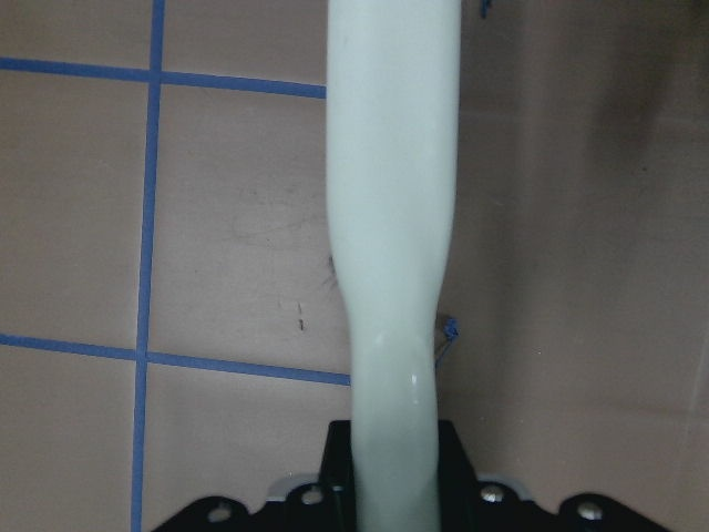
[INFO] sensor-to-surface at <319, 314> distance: 0.443 metres
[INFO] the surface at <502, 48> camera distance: 0.404 metres
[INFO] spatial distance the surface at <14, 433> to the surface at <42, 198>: 0.221 metres
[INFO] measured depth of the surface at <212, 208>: 0.435 metres
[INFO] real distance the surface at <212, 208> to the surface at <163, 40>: 0.140 metres
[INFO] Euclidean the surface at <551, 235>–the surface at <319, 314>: 0.204 metres
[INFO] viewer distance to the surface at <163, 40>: 0.416 metres
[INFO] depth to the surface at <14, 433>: 0.475 metres
